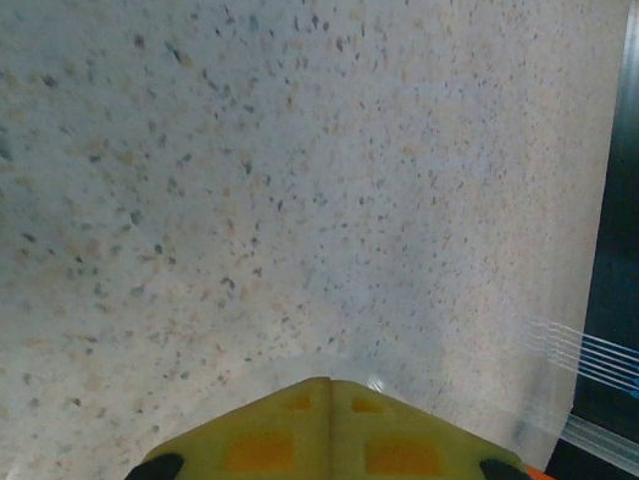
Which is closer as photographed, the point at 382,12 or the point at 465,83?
the point at 382,12

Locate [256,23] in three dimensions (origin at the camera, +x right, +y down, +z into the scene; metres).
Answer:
(-0.015, -0.051, 0.112)

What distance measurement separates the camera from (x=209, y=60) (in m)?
0.105

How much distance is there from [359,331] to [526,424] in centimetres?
45.1

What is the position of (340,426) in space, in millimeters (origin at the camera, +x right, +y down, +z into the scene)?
(3, 28, 71)

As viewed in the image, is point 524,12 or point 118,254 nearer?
point 118,254

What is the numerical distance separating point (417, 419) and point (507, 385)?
38.9 cm

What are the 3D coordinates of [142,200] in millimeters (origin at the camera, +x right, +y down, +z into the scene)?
(-38, -8, 103)

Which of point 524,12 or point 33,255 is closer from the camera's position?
point 33,255

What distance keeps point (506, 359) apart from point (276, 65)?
1.136 ft

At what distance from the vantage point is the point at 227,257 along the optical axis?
0.126 metres

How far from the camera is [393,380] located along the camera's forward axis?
0.745ft

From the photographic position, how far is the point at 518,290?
357 mm

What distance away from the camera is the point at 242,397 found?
14.6cm

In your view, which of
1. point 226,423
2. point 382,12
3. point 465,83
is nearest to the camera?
point 226,423

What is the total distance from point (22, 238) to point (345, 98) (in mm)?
95

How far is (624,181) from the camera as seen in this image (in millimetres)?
502

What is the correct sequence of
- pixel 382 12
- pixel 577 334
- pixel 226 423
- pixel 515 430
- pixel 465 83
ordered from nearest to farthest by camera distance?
pixel 226 423
pixel 382 12
pixel 465 83
pixel 515 430
pixel 577 334

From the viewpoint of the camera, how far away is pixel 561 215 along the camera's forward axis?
400 mm

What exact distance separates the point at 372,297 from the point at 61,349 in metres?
0.119

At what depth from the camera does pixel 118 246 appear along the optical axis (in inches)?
3.99

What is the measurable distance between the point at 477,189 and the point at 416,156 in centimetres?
7.1

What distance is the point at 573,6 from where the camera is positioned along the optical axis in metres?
0.283
